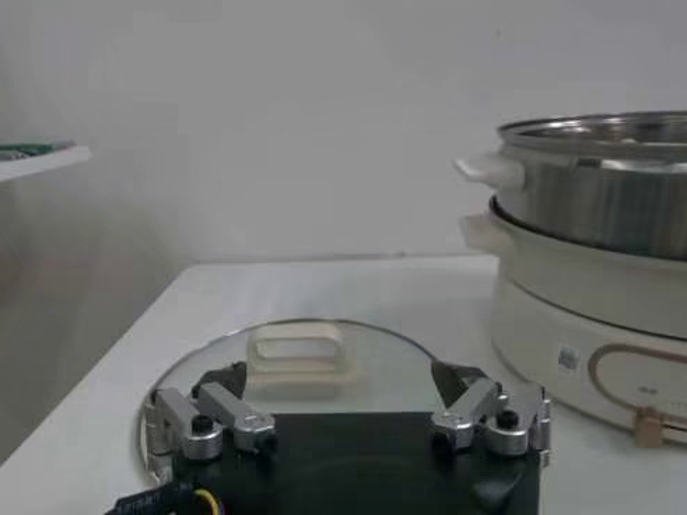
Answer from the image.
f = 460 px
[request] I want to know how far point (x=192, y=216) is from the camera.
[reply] It's 75.5cm away.
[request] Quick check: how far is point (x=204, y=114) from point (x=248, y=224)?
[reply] Straight line: 18.5cm.
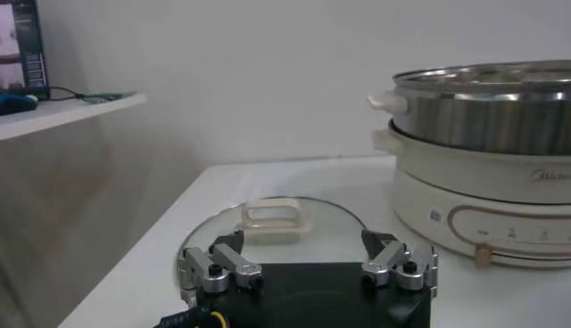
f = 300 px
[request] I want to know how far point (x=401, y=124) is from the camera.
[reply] It's 41.8cm away.
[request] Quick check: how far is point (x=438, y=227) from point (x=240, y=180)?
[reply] Straight line: 44.0cm.
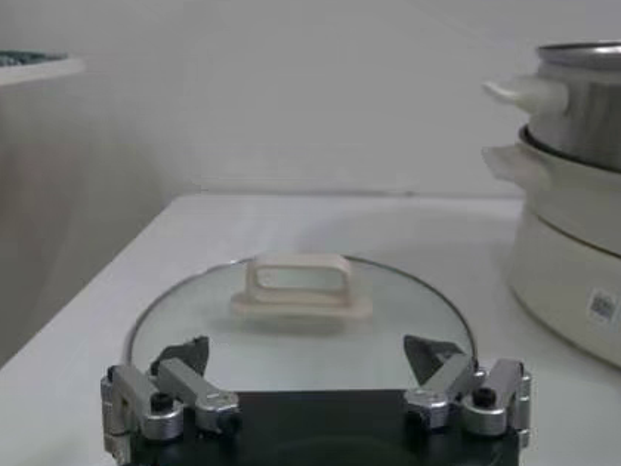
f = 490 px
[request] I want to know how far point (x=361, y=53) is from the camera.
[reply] It's 68.1cm away.
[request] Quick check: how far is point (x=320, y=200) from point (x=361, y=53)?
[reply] Straight line: 21.3cm.
